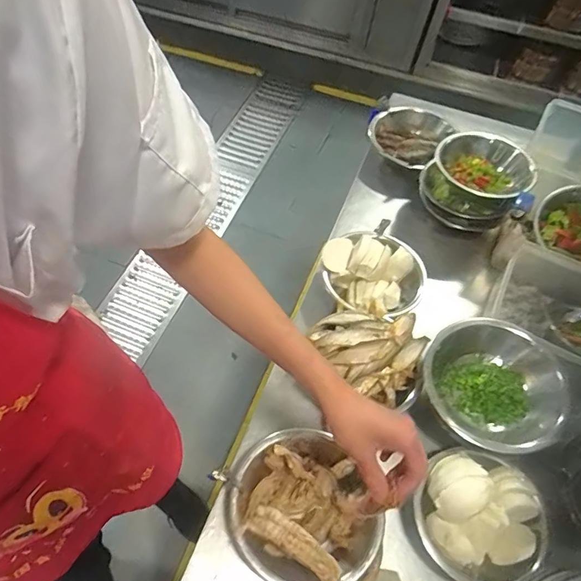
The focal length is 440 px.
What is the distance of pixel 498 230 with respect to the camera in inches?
38.31

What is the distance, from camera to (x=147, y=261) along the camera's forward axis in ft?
6.301

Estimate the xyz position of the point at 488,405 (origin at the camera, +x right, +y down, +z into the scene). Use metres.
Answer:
(0.323, 0.193, 0.739)

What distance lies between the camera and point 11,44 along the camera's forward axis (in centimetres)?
19.8

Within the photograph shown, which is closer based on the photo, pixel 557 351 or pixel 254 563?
pixel 254 563

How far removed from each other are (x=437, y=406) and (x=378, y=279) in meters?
0.264

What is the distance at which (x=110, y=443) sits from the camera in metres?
0.509

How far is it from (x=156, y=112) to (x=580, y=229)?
943 mm

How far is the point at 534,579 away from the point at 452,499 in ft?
0.456

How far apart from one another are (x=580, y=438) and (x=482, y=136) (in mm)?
660

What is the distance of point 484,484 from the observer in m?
0.617

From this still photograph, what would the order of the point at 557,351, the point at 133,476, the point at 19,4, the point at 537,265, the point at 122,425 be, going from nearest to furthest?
1. the point at 19,4
2. the point at 122,425
3. the point at 133,476
4. the point at 557,351
5. the point at 537,265

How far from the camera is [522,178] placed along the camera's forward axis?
0.968m

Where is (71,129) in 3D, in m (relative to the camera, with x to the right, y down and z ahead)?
(-0.122, -0.088, 0.238)

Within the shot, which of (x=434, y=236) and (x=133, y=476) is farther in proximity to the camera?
(x=434, y=236)

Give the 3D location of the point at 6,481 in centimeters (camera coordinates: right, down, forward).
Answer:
(-28.3, 19.0, 39.7)

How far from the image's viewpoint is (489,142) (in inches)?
40.07

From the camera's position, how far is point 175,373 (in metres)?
1.659

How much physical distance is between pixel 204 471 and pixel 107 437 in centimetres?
101.3

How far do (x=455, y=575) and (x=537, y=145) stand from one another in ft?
3.617

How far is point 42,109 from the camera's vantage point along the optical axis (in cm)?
22.3

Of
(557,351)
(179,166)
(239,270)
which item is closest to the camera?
(179,166)

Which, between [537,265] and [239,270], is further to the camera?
[537,265]
